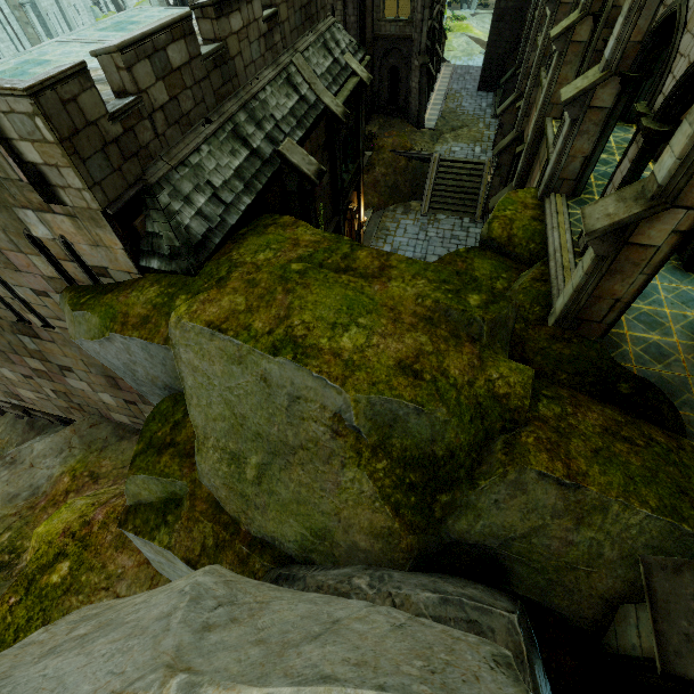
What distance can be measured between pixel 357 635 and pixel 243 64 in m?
13.2

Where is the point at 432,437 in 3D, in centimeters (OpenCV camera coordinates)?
(111, 117, 467)

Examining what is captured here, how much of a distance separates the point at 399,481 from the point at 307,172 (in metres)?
9.52

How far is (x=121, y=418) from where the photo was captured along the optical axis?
15785 millimetres

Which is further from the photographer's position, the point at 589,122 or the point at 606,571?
the point at 589,122

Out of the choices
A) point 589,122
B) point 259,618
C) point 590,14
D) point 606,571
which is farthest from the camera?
point 590,14

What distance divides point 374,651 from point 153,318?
7.20 m

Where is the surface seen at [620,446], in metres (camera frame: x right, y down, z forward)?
(3.46, 1.26, 4.53)

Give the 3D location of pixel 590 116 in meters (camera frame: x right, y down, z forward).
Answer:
(6.65, -6.26, 9.94)

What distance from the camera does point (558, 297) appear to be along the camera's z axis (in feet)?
27.0

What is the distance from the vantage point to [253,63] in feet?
36.1

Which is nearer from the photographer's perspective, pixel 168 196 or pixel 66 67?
pixel 66 67

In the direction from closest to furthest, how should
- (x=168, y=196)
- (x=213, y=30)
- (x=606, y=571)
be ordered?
1. (x=606, y=571)
2. (x=168, y=196)
3. (x=213, y=30)

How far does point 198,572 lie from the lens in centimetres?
353

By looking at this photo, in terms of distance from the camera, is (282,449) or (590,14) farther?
(590,14)

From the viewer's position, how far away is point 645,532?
3.87 metres

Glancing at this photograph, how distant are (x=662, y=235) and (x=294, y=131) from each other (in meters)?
10.4

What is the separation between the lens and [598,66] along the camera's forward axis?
9526 mm

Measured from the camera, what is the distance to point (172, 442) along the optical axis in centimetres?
700

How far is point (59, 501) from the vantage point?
1375 centimetres

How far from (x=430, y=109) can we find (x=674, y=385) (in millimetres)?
32558

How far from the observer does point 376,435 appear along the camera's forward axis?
4.72 m

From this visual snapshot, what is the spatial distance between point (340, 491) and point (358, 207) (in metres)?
18.7
